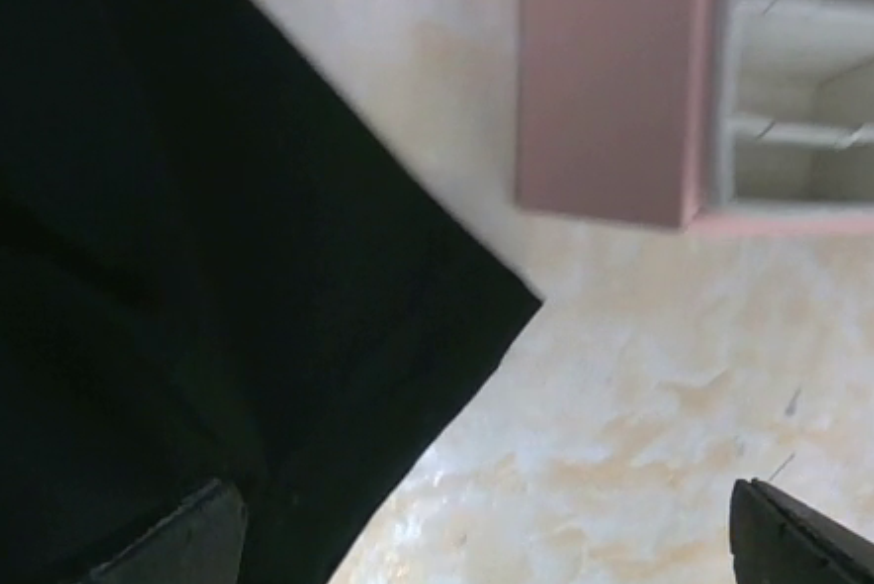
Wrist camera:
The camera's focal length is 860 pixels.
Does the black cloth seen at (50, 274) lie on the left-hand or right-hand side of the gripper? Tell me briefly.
Pretty sure it's left.
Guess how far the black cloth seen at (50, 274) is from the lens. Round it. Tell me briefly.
The black cloth seen at (50, 274) sits about 0.16 metres away.
